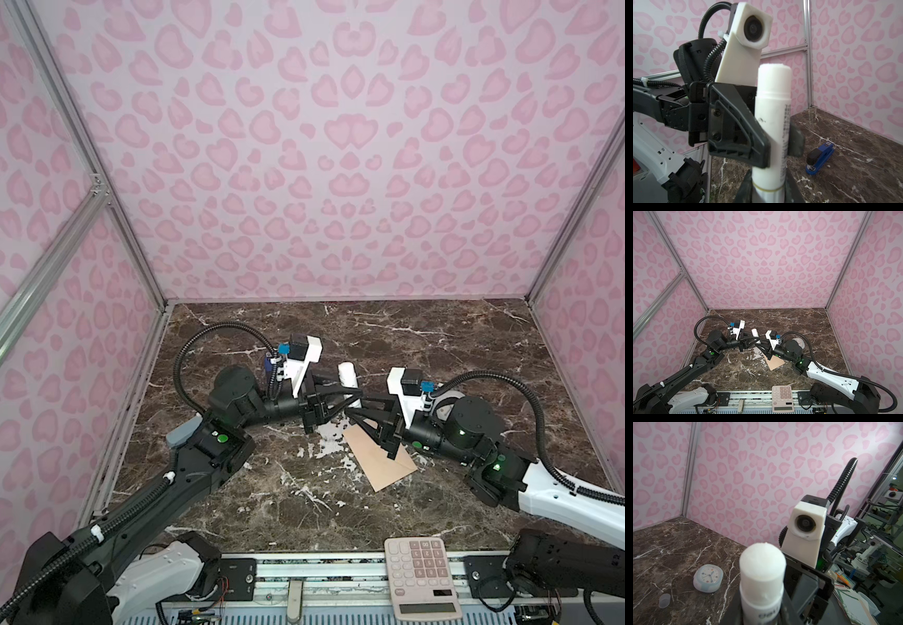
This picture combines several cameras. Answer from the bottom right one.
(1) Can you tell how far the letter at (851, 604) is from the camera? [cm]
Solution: The depth is 64.3 cm.
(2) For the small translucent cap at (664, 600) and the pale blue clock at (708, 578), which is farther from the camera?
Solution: The pale blue clock is deeper.
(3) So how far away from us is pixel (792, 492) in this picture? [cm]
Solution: Approximately 68.8 cm.
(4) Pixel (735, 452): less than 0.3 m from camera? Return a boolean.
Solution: False
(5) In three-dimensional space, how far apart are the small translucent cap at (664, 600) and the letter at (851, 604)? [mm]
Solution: Estimated: 846 mm.
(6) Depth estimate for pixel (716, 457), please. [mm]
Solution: It's roughly 656 mm from the lens.
